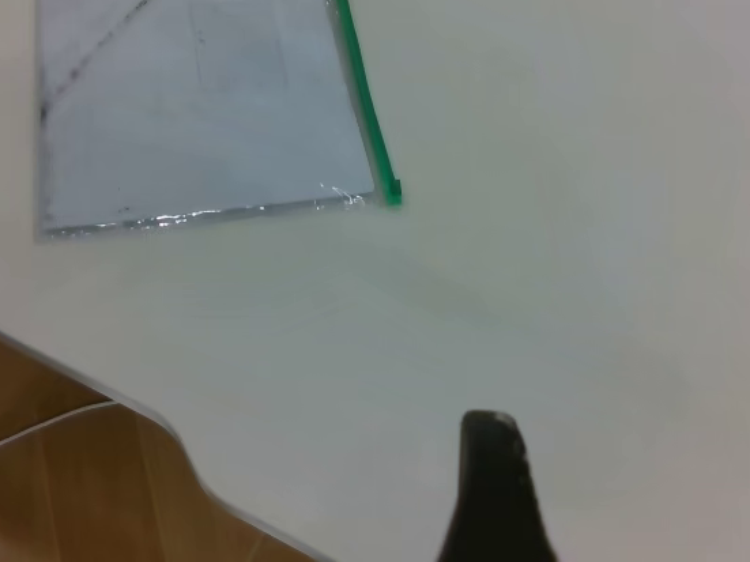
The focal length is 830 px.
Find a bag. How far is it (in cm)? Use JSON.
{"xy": [196, 85], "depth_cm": 60.3}
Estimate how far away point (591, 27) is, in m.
0.674
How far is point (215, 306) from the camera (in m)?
0.511
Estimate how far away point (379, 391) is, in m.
0.492
